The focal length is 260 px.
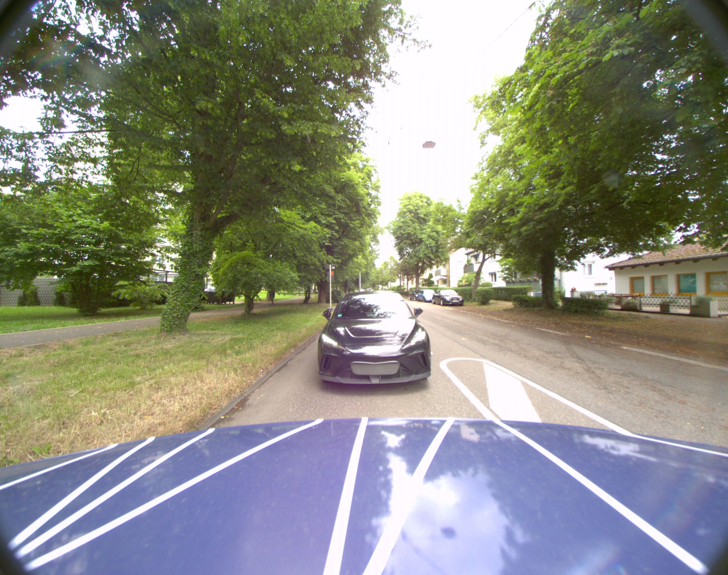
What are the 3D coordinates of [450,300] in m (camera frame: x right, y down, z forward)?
(7.00, 0.84, 20.97)

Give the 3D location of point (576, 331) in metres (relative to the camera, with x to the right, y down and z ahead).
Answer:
(7.51, 1.46, 9.11)

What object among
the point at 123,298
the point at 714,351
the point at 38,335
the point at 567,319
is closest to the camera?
the point at 714,351

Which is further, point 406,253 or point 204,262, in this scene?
point 406,253

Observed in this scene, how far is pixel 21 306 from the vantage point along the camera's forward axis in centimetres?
1624

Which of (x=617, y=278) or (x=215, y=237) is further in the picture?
(x=617, y=278)

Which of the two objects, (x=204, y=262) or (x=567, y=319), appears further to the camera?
(x=567, y=319)

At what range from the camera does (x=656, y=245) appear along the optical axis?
11.1 m

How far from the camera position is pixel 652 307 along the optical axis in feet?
49.7

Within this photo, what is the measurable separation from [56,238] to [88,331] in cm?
492

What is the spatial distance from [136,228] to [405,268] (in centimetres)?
4348

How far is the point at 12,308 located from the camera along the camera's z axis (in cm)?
1580

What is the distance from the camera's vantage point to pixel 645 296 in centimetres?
1551

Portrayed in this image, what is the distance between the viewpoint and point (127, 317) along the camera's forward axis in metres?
13.4

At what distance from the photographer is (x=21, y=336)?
779 cm

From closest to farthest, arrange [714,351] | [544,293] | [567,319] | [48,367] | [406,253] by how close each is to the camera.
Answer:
[48,367] → [714,351] → [567,319] → [544,293] → [406,253]

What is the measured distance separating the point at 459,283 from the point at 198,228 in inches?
1430

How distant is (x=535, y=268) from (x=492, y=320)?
568 centimetres

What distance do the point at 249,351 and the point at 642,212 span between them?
16301mm

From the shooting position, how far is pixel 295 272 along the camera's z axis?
44.0ft

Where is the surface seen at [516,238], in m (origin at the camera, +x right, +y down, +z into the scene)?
(6.41, -2.19, 10.85)

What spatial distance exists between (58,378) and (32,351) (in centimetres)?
354

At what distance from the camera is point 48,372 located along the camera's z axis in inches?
172
